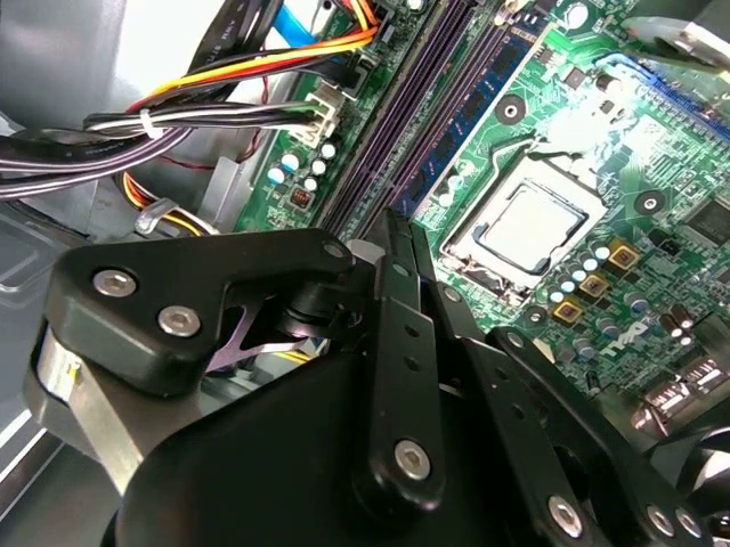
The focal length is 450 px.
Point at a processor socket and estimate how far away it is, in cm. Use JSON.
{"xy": [536, 213], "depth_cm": 20.0}
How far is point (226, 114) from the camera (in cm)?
15.0
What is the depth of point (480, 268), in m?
0.220
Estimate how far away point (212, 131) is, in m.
0.224
